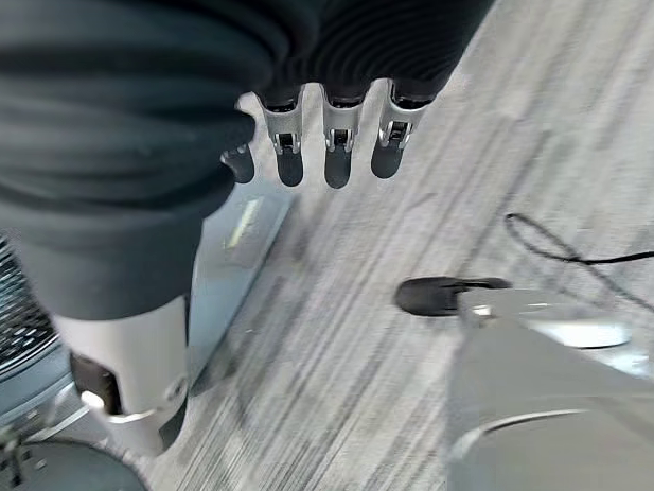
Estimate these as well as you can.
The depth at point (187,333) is 7.3 centimeters.
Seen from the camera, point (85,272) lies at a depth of 4.9 centimeters.
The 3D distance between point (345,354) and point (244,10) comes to 61.8 centimeters.
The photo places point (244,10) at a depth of 4.9 centimeters.
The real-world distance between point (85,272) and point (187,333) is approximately 2.9 centimeters.
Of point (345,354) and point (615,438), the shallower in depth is point (615,438).
